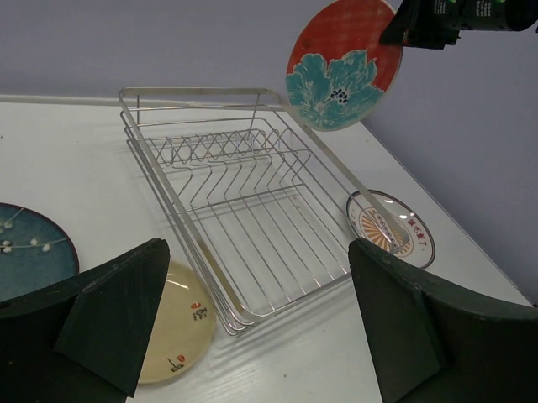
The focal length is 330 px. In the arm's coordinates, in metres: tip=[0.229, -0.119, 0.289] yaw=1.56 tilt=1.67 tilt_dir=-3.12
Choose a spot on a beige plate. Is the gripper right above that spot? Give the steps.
Beige plate: at (186, 321)
Going straight down, the gripper lands: below the picture
Error right in the picture ≈ -0.002 m
Error up in the picture ≈ 0.092 m
Picture right, in the arm's axes = (cos(yaw), sin(yaw)) = (cos(1.56), sin(1.56)) = (0.011, 1.000)
Picture up, in the arm's axes = (-sin(yaw), cos(yaw)) = (-1.000, 0.011)
Move = error right × picture right + error up × picture up = -0.002 × (0.011, 1.000) + 0.092 × (-1.000, 0.011) = (-0.092, -0.001) m
Goal = tip + move = (0.229, -0.119) + (-0.092, -0.001) = (0.137, -0.120) m
Distance to move = √((-0.092)² + (-0.001)²) = 0.092 m
Lined up (within 0.02 m)? 0.092 ≥ 0.02, so no
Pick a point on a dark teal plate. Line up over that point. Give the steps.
Dark teal plate: at (38, 253)
Going straight down, the gripper lands: below the picture
Error right in the picture ≈ -0.185 m
Error up in the picture ≈ 0.136 m
Picture right, in the arm's axes = (cos(yaw), sin(yaw)) = (cos(1.56), sin(1.56)) = (0.011, 1.000)
Picture up, in the arm's axes = (-sin(yaw), cos(yaw)) = (-1.000, 0.011)
Move = error right × picture right + error up × picture up = -0.185 × (0.011, 1.000) + 0.136 × (-1.000, 0.011) = (-0.138, -0.184) m
Goal = tip + move = (0.229, -0.119) + (-0.138, -0.184) = (0.091, -0.303) m
Distance to move = √((-0.138)² + (-0.184)²) = 0.230 m
Lined up before the move (within 0.02 m)? 0.230 ≥ 0.02, so no
